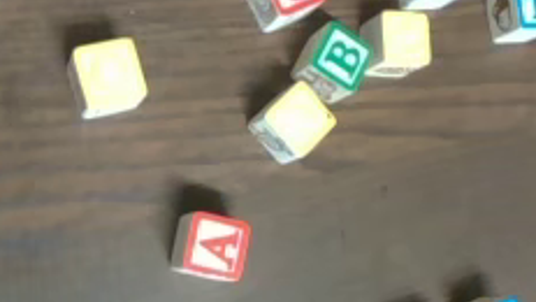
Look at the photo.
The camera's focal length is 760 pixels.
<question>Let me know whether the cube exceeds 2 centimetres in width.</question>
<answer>yes</answer>
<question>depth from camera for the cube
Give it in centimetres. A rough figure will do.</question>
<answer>38 centimetres</answer>
